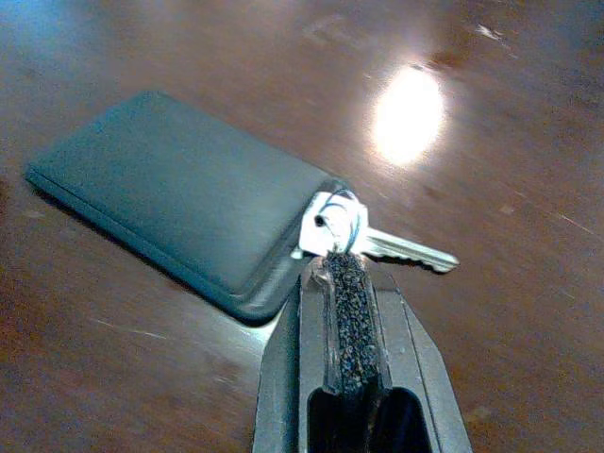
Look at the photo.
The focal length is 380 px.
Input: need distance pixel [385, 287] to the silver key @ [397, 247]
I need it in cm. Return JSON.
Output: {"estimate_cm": 4.4}
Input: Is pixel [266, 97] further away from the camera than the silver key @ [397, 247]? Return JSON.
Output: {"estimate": true}
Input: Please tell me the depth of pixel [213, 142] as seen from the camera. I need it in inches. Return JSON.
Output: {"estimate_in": 5.9}
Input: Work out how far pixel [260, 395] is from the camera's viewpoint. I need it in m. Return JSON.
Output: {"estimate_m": 0.063}
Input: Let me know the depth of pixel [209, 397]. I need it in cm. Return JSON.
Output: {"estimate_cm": 9.6}
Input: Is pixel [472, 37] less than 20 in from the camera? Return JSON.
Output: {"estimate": true}
